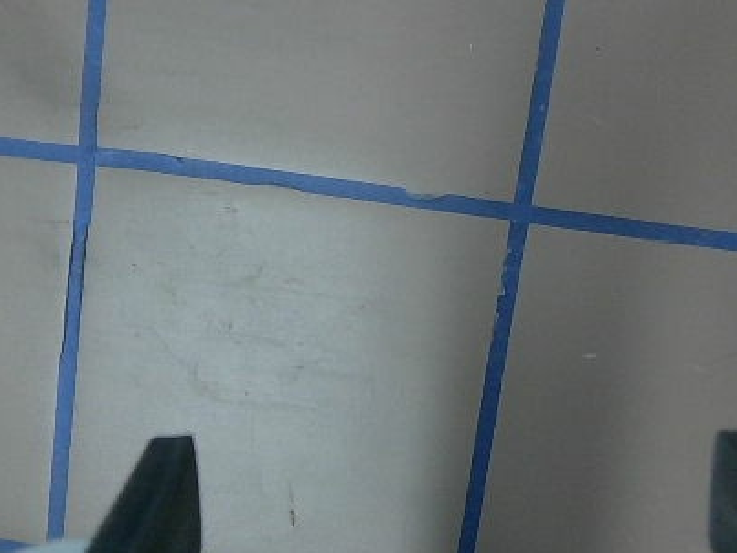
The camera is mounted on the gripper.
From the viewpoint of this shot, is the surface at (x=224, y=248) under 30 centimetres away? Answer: Nope
